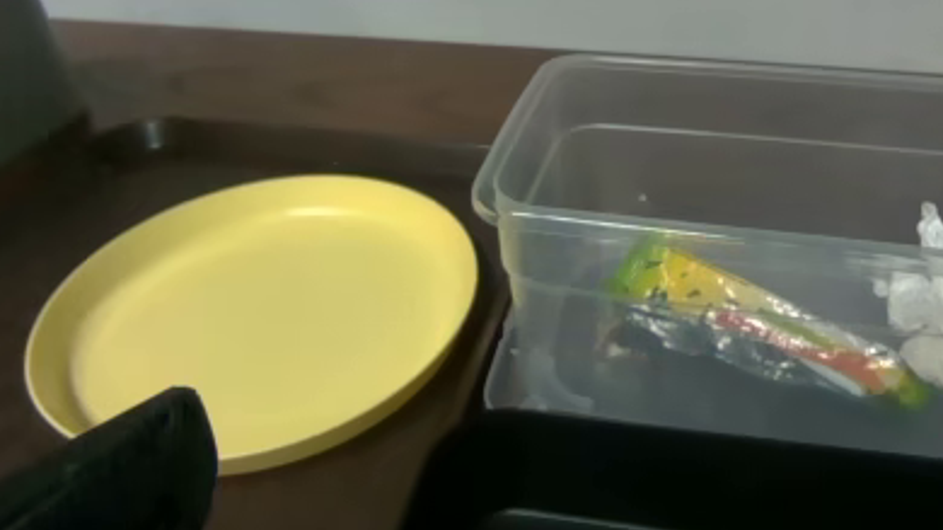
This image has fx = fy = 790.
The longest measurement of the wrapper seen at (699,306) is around 0.105 metres.
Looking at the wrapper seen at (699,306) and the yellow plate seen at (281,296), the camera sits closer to the wrapper.
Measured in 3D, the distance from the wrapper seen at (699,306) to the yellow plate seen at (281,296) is 0.202 metres.
